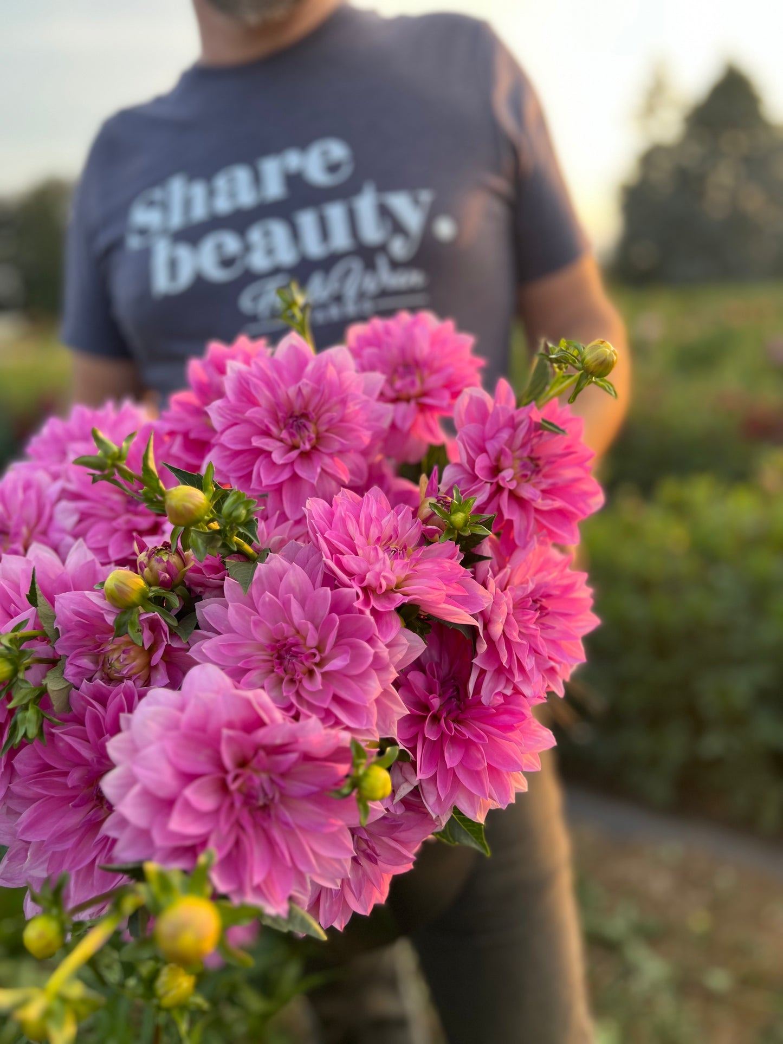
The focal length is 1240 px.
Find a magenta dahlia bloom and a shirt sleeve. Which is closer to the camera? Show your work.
Magenta dahlia bloom: pixel (232, 791), depth: about 59.2 cm
Shirt sleeve: pixel (532, 175), depth: about 114.9 cm
Compare the depths: 59.2 < 114.9
Closer: magenta dahlia bloom
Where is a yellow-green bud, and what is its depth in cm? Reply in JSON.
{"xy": [188, 930], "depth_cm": 53.9}
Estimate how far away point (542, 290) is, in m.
1.20
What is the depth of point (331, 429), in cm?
69.6
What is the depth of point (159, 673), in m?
0.65
